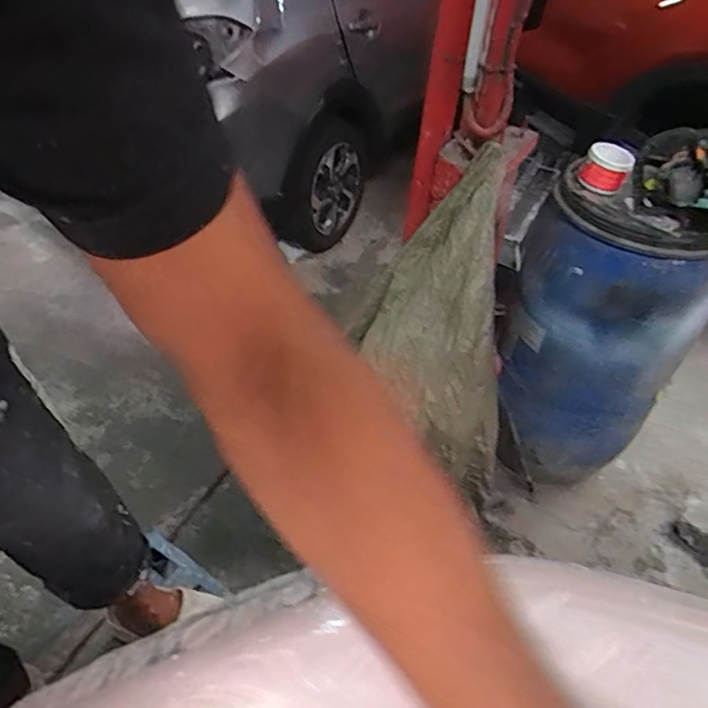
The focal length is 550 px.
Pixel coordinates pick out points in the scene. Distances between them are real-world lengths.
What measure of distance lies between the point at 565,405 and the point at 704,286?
422mm

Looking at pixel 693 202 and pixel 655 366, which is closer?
pixel 693 202

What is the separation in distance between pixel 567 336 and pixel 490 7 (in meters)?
0.74

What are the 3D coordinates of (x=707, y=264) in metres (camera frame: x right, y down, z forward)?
(0.745, -0.188, 1.165)

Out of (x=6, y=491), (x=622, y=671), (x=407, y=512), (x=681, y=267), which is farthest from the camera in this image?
(x=681, y=267)

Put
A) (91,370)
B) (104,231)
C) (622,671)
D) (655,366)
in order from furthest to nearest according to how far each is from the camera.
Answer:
(91,370) → (655,366) → (622,671) → (104,231)

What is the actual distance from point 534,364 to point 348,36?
161.5 cm

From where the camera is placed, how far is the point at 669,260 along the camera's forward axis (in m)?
1.15

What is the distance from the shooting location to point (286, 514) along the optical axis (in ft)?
0.79

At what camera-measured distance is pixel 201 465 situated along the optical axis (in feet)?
5.97

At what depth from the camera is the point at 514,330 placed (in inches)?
58.88

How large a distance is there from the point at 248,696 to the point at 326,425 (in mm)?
206

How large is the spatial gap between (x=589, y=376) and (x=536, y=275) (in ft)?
0.93

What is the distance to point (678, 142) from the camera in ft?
3.80

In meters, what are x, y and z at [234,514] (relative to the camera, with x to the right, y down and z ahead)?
(-0.373, 0.502, 1.727)

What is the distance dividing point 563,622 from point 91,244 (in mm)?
326

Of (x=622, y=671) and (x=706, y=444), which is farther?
(x=706, y=444)

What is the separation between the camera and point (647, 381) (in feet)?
4.40

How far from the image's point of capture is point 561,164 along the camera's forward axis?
2.67 metres

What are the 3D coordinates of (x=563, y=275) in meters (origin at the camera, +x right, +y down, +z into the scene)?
(0.496, -0.185, 1.312)

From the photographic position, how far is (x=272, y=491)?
24.1cm

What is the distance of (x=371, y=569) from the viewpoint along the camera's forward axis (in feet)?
0.72

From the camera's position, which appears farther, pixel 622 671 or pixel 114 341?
pixel 114 341
